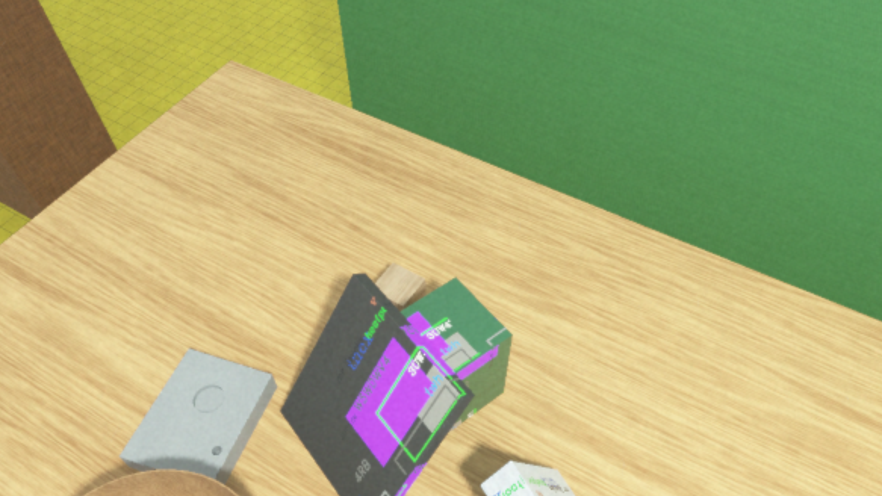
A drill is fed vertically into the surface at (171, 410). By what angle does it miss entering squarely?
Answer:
About 0°.
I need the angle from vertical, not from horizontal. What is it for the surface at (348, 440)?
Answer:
About 37°.
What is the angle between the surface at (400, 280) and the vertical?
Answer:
About 90°.
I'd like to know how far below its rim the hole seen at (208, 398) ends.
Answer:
About 0.4 cm.
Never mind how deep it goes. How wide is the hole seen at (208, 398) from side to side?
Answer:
About 2.4 cm.
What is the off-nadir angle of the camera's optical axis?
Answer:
About 39°.
